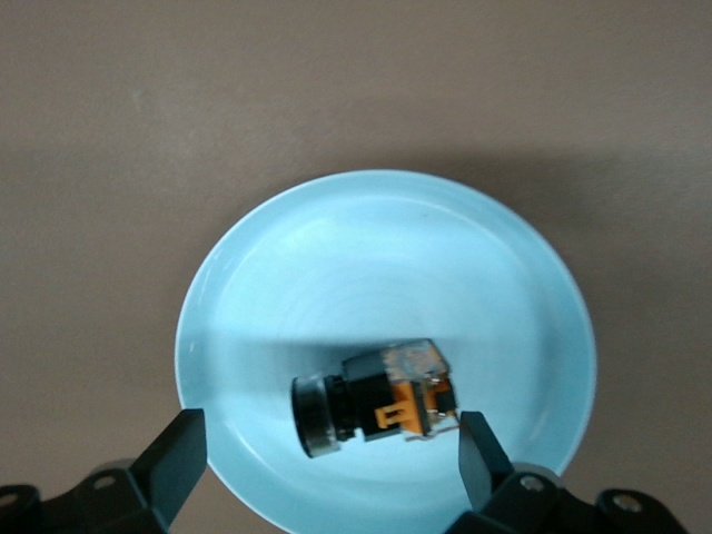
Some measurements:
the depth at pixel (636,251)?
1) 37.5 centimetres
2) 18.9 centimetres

2

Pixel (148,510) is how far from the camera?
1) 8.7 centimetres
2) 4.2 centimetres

1

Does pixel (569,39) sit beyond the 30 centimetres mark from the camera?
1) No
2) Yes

1

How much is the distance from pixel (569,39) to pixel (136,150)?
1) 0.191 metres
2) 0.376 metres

1

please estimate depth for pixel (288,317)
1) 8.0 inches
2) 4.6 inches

1

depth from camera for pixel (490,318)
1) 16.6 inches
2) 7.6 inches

2

